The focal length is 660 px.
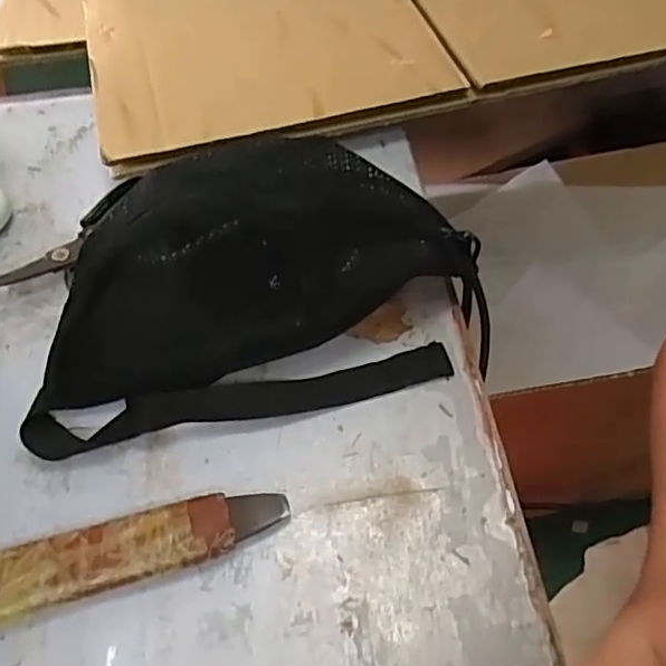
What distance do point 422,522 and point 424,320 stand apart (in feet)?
0.45

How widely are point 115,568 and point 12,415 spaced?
0.13 meters

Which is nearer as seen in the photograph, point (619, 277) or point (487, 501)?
point (487, 501)

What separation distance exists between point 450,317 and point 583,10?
43.3 centimetres

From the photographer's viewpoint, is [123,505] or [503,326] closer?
[123,505]

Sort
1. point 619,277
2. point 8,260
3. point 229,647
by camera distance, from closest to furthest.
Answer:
point 229,647, point 8,260, point 619,277

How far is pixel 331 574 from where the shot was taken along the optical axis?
13.78 inches

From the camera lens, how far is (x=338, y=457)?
0.39 meters

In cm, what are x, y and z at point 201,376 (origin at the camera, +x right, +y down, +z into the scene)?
(-8.1, 2.7, 40.1)

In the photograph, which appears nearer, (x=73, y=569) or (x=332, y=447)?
(x=73, y=569)

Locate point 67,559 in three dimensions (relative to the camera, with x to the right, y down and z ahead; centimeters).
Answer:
(-14.1, 12.0, 34.1)

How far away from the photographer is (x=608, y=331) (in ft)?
3.55

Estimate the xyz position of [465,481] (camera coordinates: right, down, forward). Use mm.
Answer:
(76, 85, 378)

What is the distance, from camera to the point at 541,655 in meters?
0.33

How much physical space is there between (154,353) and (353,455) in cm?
13.4

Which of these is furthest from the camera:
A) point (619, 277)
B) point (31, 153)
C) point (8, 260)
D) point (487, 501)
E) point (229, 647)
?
point (619, 277)

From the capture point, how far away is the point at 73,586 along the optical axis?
333mm

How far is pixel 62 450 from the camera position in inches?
14.89

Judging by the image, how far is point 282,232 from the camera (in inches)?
15.21

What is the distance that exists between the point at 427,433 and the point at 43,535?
0.755 ft

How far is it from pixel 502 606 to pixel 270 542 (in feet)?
0.41

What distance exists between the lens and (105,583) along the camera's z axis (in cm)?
33.5

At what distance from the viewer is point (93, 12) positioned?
1.946 feet
